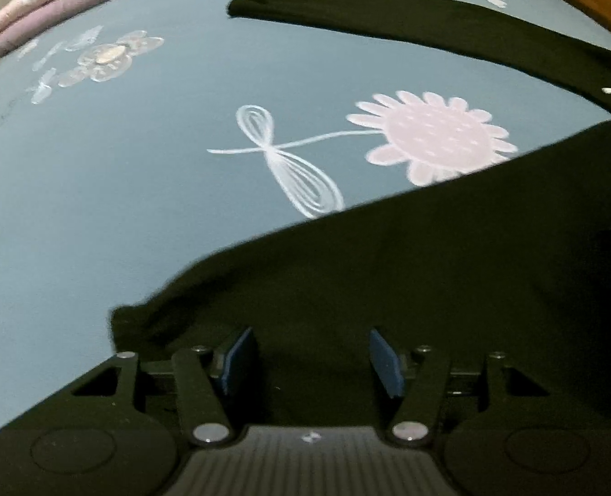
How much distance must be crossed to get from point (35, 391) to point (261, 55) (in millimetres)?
390

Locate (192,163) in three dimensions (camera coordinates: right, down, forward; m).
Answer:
(-0.089, -0.067, 0.252)

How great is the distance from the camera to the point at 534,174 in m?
0.228

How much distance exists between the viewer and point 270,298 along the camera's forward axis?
6.93 inches

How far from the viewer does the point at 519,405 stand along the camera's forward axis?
0.201ft

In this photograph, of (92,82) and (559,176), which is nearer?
(559,176)

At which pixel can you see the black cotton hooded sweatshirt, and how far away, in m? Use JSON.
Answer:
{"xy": [428, 274], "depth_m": 0.179}

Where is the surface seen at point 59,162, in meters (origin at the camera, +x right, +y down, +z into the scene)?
(-0.252, -0.089, 0.272)

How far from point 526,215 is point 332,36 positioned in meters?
0.317

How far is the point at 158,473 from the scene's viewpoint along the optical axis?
4.6 centimetres

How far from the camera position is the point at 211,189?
9.33 inches

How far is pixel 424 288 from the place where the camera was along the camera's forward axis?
175 mm

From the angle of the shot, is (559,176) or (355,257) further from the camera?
(559,176)

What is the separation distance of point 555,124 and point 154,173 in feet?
1.314

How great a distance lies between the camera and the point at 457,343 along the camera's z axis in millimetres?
158

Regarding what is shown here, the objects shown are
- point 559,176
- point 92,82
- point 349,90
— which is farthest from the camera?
point 92,82

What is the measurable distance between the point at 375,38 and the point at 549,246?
0.322 metres

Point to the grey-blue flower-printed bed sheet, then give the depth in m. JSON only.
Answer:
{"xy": [109, 183], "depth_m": 0.248}

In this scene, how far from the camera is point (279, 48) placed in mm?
351
